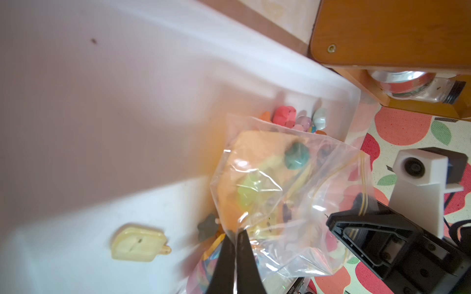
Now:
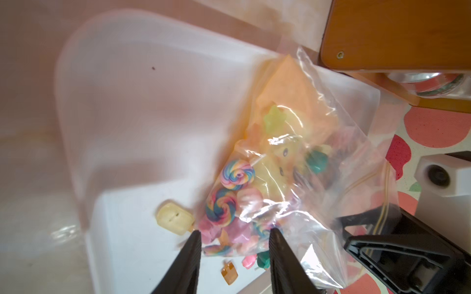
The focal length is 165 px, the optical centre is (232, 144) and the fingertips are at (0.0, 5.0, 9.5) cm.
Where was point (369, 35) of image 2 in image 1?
[363, 28]
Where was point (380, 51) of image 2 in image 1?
[375, 46]
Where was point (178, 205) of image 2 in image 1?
[142, 227]
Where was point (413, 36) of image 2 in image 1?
[410, 31]
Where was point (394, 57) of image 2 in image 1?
[390, 53]
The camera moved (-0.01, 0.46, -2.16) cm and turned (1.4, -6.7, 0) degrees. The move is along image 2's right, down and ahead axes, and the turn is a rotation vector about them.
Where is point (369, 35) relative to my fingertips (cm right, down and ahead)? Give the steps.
Match in image 1: (363, 28)
Lens distortion: small
With the camera's turn undone = (363, 28) rotated by (-1.4, 6.7, 0) degrees = (395, 22)
Parallax in x = 395 − 369 = 26 px
Pixels from centre = 395 − 232 = 163 px
Depth = (focal length × move right − pixels from centre × move ahead) ÷ parallax = (165 × (-0.01) − 163 × (-2.16)) ÷ 26 = (-1.65 − (-352.08)) ÷ 26 = 350.43 ÷ 26 = 13.5 cm
Right of the camera ≈ 11.2 cm
Down from the camera ≈ -8.4 cm
From the fingertips = (right, down, depth) − fingertips = (11.2, -8.4, 13.5) − (0.0, 5.0, 9.5) = (11.2, -13.4, 4.0) cm
If I closed now, would that point be between the fingertips? no
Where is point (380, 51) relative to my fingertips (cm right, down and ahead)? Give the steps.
Match in image 1: (375, 46)
Lens distortion: small
With the camera's turn undone = (375, 46) rotated by (-1.4, 6.7, 0) degrees = (410, 40)
Parallax in x = 410 − 380 = 30 px
Pixels from centre = 410 − 232 = 178 px
Depth = (focal length × move right − pixels from centre × move ahead) ÷ parallax = (165 × (-0.01) − 178 × (-2.16)) ÷ 30 = (-1.65 − (-384.48)) ÷ 30 = 382.83 ÷ 30 = 12.8 cm
Right of the camera ≈ 11.6 cm
Down from the camera ≈ -6.8 cm
From the fingertips = (right, down, depth) − fingertips = (11.6, -6.8, 12.8) − (0.0, 5.0, 9.5) = (11.6, -11.8, 3.3) cm
If I closed now, would that point be between the fingertips? no
